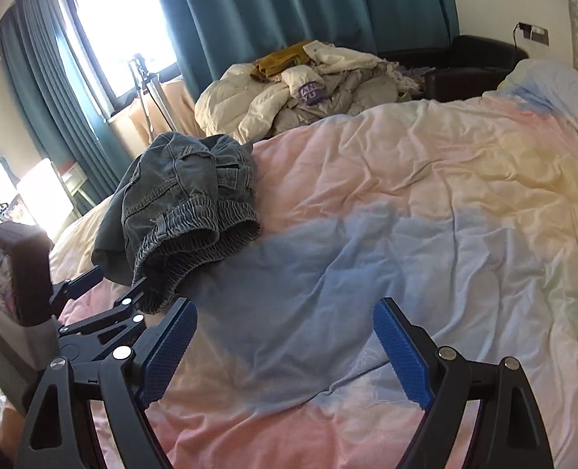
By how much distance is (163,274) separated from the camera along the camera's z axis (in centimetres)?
30.0

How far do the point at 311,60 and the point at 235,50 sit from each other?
0.503m

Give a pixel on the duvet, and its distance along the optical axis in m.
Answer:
[360,263], 0.279 m

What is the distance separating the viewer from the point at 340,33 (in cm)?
106.4

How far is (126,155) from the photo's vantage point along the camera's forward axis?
1.445 meters

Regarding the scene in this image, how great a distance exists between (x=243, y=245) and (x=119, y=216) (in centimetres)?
21.6

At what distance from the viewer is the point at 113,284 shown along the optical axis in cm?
35.8

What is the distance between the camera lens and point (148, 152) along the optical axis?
1.101ft

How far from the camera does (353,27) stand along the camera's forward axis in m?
1.035

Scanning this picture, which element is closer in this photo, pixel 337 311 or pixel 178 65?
pixel 337 311

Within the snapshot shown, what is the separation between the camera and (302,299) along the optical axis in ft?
0.874

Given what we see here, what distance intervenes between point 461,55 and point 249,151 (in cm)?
154.7

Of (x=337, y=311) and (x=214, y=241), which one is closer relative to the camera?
(x=337, y=311)

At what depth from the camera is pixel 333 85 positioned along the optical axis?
841 mm

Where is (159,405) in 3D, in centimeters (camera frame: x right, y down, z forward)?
(-13.9, 18.7, 20.4)

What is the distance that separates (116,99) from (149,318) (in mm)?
1734

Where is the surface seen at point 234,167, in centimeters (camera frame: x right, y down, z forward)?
(-8.5, -10.6, 38.6)

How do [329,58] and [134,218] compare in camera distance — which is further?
[329,58]

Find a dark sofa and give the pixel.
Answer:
(472,64)
